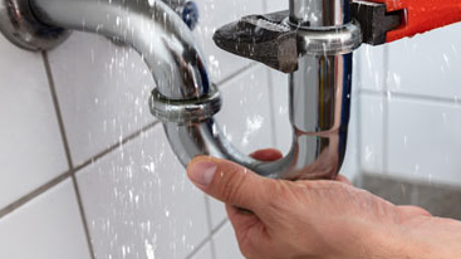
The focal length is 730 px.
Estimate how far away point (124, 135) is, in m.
0.508
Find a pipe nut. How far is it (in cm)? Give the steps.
Location: (186, 108)
Edges: (150, 110), (221, 106)
Apparent size = √((221 − 150)² + (110 − 106)²) = 71 px
Physical size ≈ 4.1 cm
Depth = focal length × physical size ÷ apparent size = 730 × 4.1 ÷ 71 = 42.2 cm
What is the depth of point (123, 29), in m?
0.399
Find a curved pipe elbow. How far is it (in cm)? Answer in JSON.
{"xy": [195, 79], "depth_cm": 41.0}
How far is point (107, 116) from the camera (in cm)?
48.5
